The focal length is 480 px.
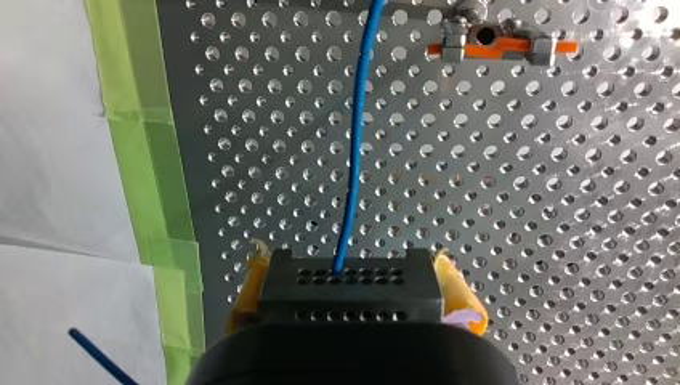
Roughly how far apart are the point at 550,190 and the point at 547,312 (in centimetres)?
9.4

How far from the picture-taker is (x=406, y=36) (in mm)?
288

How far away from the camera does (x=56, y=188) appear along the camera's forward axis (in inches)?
14.90

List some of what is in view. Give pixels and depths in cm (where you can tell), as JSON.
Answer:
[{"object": "cable", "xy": [358, 137]}, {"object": "orange clip", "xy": [496, 48], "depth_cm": 13.6}, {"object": "connector", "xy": [340, 267], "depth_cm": 11.8}]

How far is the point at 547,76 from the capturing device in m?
0.284

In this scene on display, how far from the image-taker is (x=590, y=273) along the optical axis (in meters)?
0.330

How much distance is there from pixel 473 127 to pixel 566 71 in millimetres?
60

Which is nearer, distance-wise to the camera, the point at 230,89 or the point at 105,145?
the point at 230,89

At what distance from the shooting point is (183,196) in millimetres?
361

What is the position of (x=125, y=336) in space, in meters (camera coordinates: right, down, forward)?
(-0.193, 0.116, 0.433)

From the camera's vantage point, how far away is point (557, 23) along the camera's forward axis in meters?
0.272

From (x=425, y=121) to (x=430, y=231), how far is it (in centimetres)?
7.8

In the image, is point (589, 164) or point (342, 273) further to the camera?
point (589, 164)

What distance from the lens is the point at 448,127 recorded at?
1.004ft

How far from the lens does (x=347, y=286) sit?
0.111m

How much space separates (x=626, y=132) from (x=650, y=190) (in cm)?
4.4

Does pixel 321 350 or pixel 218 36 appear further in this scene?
pixel 218 36

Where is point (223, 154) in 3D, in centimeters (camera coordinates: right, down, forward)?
(-8.4, -3.6, 34.1)
